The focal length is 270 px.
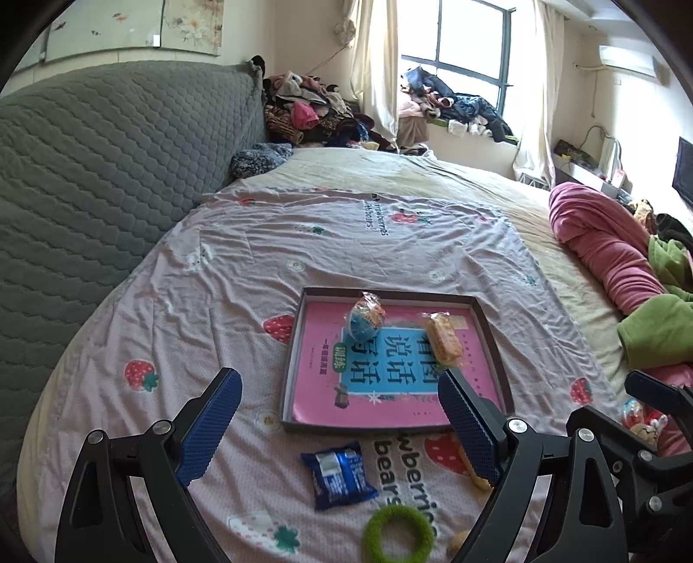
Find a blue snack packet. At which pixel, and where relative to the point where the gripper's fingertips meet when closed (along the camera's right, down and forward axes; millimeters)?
(340, 474), offset (-2, 158, 113)

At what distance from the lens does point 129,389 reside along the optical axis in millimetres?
284

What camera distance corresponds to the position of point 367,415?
0.31 meters

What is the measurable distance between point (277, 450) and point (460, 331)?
33.2cm

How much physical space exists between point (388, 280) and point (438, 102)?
261.2cm

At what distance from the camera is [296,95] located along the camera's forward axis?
1408mm

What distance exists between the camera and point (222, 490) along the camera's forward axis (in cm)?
21.9

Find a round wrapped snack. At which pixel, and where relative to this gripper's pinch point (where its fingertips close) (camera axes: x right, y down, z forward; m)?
(366, 321), offset (0.034, -0.001, 0.240)

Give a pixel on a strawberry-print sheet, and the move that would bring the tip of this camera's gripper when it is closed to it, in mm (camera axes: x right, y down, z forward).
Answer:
(303, 243), offset (-84, -152, 442)

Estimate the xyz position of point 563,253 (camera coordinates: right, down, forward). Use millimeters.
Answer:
(742, -146, 662)

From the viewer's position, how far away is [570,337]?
401mm

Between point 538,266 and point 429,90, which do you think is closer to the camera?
point 538,266

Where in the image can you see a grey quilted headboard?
(87, 195)

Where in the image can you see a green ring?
(399, 533)

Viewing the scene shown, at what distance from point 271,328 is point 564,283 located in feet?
2.41

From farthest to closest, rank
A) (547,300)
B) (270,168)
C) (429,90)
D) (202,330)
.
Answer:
(429,90), (270,168), (547,300), (202,330)

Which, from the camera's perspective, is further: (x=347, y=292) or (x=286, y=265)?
(x=286, y=265)

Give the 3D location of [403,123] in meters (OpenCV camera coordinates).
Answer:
(0.577, -1.622, 2.079)

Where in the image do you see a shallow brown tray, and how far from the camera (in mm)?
[494, 347], 364 mm

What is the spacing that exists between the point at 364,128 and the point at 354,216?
1.43 metres

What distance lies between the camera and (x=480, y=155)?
2255mm

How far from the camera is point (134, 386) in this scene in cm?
29.0

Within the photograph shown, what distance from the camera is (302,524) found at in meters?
0.20
